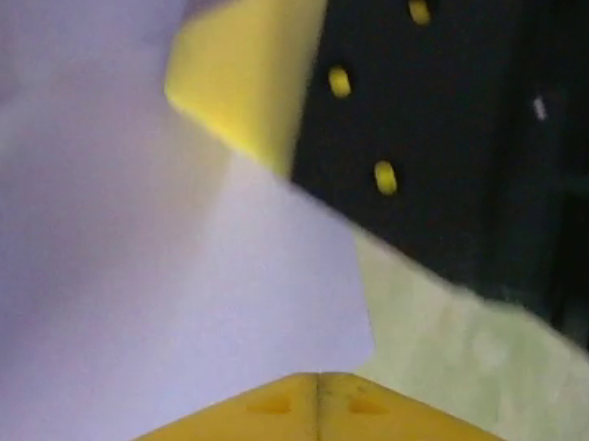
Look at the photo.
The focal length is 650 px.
Work out how far the point at 102,5 is from the point at 220,397.
A: 58 millimeters
B: 38 millimeters
C: 25 millimeters
D: 89 millimeters
D
In terms of distance from the camera, by what margin does the point at 222,364 exceed the point at 102,5?
A: 170 millimeters
B: 99 millimeters
C: 33 millimeters
D: 58 millimeters
C
From where the camera is, is the point at 420,141 the more distant one compared to the point at 499,409?
A: No
B: Yes
A
For the point at 46,282 and the point at 220,397, whose distance to the camera is larger?
A: the point at 46,282
B: the point at 220,397
B
I'd like the distance from the camera to the point at 445,343.
A: 213 millimeters
B: 1005 millimeters
C: 2185 millimeters
D: 462 millimeters
A
Quick check: how far is the point at 222,364 from the point at 46,282?
A: 47 millimeters
B: 29 millimeters
A
